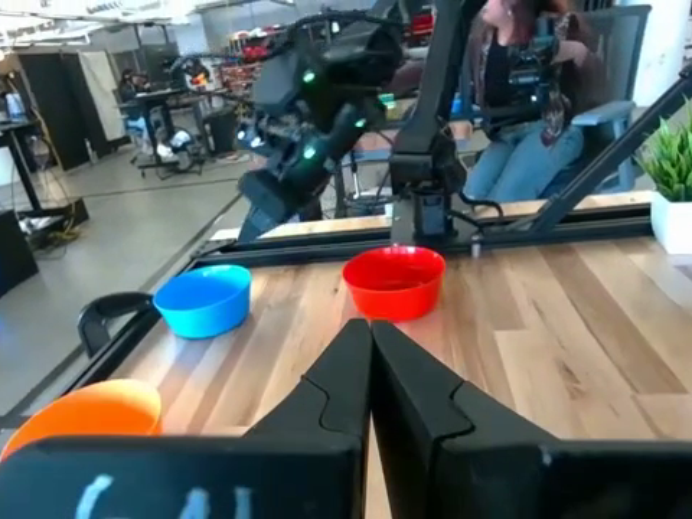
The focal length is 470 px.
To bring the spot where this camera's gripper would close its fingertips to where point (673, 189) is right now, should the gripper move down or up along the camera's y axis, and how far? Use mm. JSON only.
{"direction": "up", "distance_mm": 99}

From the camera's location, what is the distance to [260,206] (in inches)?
18.21

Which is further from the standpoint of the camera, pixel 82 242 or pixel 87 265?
pixel 82 242

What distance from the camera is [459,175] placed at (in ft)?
2.11

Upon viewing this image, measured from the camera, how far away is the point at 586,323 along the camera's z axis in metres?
0.47

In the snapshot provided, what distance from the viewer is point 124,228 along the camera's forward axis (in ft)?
13.04

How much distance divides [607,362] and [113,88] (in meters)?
4.95

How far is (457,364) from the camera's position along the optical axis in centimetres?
43.9

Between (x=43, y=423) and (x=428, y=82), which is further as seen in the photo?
(x=428, y=82)

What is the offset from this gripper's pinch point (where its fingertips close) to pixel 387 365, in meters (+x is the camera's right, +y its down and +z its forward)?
(0.000, -0.001, -0.026)

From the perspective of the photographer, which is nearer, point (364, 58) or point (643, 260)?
point (364, 58)

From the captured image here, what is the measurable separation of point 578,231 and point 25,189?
4500 mm

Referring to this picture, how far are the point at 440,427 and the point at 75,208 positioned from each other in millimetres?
4990

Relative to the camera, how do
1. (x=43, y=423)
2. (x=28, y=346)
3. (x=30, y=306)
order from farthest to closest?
(x=30, y=306)
(x=28, y=346)
(x=43, y=423)

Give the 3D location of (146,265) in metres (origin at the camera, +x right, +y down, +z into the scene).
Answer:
(-1.363, 0.045, 3.141)

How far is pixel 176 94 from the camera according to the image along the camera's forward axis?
4.53m

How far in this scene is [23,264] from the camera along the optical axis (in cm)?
332.9

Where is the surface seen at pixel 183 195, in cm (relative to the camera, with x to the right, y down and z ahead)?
(-160.3, -63.2, 456.7)

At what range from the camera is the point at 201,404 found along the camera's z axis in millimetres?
440

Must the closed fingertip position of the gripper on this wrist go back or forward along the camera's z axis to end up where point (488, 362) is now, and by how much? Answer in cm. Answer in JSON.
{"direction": "forward", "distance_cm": 32.5}

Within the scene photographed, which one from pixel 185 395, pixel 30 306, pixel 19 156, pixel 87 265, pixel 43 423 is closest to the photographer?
pixel 43 423

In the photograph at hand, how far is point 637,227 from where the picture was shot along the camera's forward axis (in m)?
0.62

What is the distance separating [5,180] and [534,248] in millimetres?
4635

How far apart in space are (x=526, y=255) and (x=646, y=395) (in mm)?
278

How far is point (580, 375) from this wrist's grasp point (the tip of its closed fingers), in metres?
0.36

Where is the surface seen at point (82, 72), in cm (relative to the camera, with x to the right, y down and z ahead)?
(-245.0, -173.7, 425.5)

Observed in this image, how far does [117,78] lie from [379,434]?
508.3 centimetres
